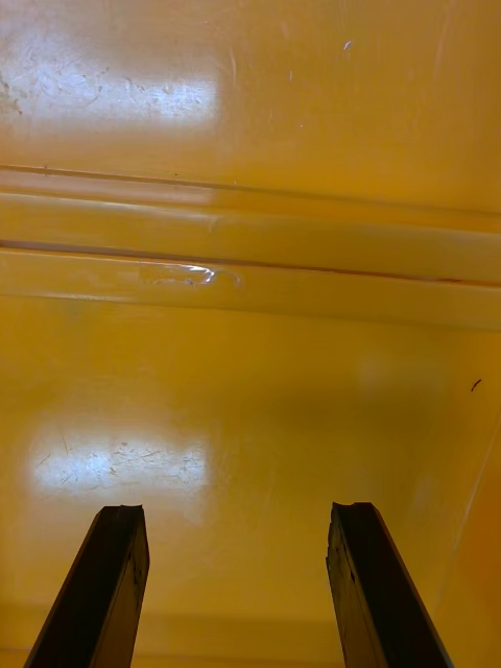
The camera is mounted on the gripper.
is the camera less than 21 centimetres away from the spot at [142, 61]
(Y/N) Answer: Y.
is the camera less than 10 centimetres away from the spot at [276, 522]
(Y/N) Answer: N.
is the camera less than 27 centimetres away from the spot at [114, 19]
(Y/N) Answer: Y.
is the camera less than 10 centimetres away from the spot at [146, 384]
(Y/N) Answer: N.
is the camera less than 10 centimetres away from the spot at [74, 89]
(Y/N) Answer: N.
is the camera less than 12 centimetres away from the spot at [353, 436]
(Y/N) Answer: N.
